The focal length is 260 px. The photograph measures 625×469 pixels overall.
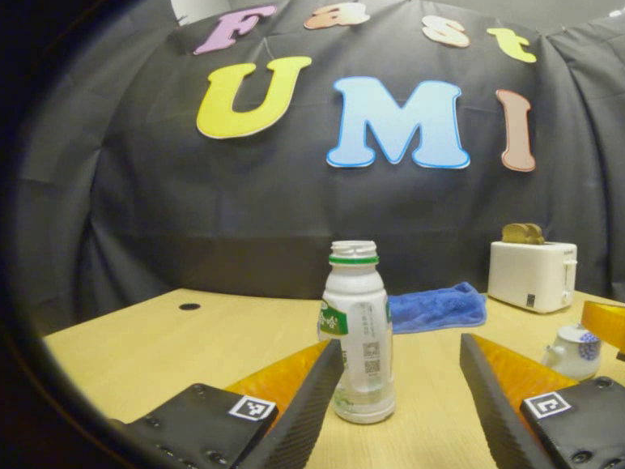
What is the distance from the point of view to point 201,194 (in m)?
0.73

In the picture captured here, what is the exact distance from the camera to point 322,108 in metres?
0.65

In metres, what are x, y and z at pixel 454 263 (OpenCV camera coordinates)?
(0.353, 0.088, 0.577)

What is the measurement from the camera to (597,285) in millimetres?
420

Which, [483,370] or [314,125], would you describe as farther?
[314,125]

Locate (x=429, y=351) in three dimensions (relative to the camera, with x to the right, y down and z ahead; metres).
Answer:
(0.163, 0.206, 0.327)

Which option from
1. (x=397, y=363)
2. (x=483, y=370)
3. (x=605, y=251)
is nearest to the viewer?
(x=483, y=370)

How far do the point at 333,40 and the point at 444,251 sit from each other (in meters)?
0.85

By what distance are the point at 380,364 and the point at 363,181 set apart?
520mm

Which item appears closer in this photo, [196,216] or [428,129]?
[428,129]

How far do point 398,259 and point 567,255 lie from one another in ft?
1.32

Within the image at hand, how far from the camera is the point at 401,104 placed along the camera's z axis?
0.60 meters

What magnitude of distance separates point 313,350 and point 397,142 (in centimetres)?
61.4

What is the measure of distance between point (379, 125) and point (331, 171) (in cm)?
19.0

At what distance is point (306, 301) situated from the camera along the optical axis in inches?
25.37

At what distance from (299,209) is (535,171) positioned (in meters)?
0.70

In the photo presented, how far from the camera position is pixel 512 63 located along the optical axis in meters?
0.51

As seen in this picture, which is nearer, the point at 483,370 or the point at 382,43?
the point at 483,370

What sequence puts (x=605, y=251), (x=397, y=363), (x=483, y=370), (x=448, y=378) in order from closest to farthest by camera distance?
(x=483, y=370)
(x=448, y=378)
(x=397, y=363)
(x=605, y=251)

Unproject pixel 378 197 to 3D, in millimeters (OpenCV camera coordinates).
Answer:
(159, -104, 612)

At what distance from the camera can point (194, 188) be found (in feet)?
2.40

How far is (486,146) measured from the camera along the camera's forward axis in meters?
0.55

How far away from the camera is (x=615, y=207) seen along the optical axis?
36.3 centimetres
